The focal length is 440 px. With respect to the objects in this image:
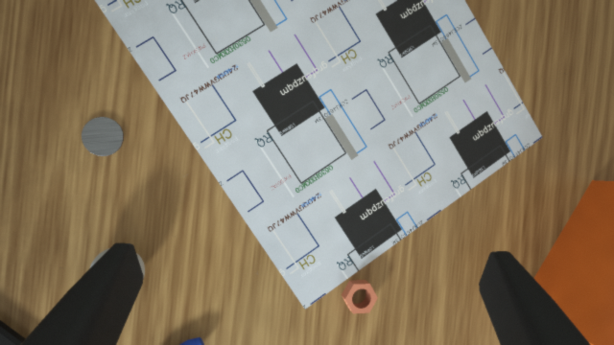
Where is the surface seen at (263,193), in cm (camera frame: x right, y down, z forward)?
(-2.8, 1.3, 28.3)

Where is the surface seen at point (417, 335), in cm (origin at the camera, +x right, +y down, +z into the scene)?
(7.7, 11.4, 30.4)

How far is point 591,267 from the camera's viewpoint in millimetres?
282

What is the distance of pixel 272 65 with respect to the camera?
0.282 metres

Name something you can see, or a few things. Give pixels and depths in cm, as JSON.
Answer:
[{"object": "coin", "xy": [102, 136], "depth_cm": 26.3}, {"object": "nut", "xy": [367, 300], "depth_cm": 29.1}]

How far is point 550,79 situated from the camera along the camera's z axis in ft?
1.045

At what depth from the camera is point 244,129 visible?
27.9cm

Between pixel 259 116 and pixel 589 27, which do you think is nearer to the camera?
pixel 259 116

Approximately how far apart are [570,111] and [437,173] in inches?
4.49

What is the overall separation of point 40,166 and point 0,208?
0.033 meters

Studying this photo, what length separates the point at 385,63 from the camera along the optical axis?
0.969 ft

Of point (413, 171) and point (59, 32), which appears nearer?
point (59, 32)

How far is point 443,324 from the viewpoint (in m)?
0.308

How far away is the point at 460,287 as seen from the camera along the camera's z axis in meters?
0.309

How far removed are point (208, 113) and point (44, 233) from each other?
120 mm

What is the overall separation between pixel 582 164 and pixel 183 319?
0.995ft

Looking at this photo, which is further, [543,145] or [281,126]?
[543,145]

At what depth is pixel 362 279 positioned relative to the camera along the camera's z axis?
29.6cm
